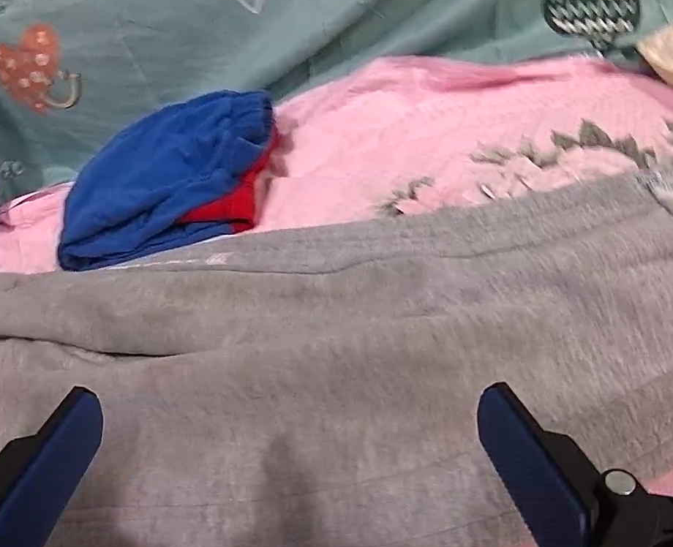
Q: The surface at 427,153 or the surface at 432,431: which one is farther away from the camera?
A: The surface at 427,153 lies farther out.
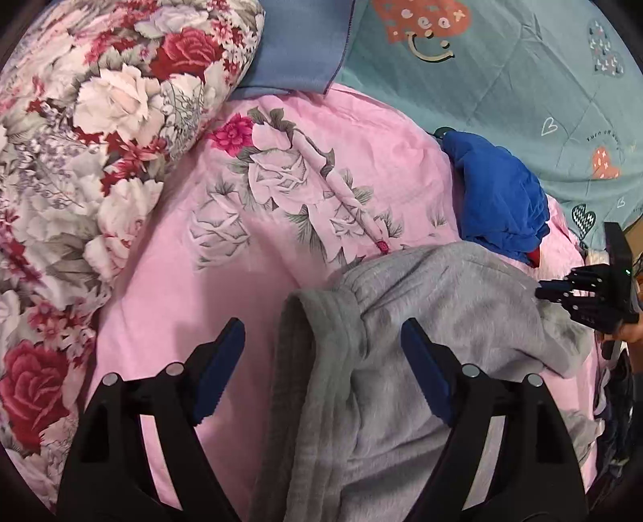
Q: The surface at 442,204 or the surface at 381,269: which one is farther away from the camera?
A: The surface at 442,204 lies farther out.
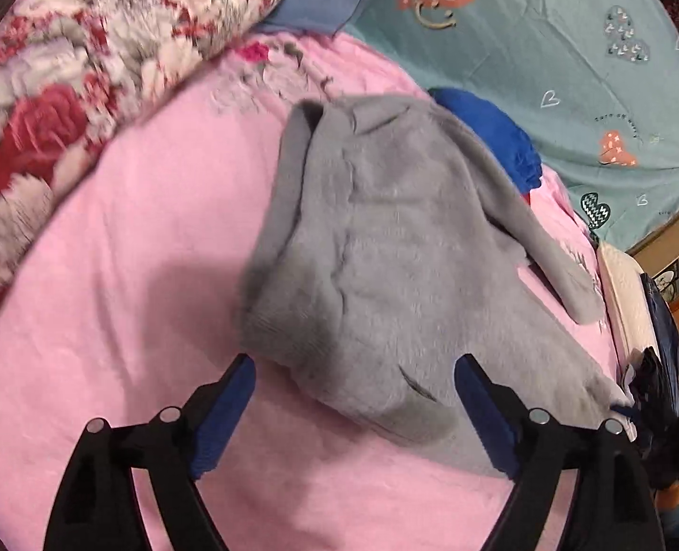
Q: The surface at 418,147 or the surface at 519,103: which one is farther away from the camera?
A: The surface at 519,103 lies farther out.
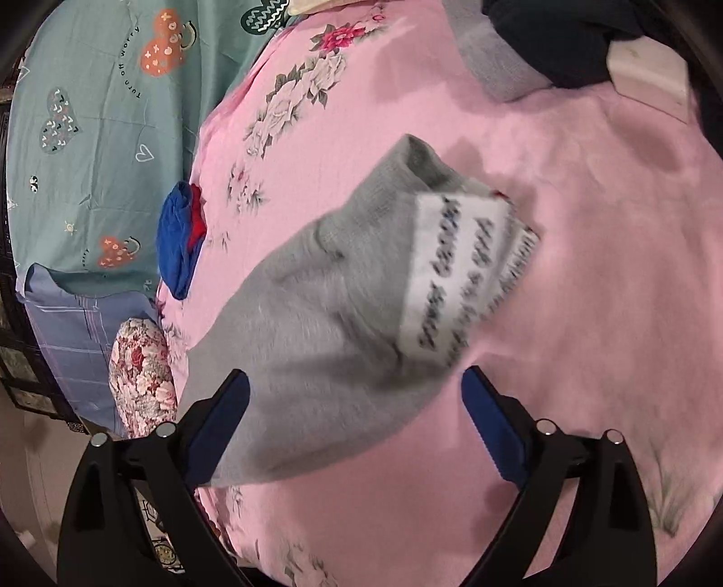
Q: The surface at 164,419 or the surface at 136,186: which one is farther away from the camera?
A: The surface at 164,419 lies farther out.
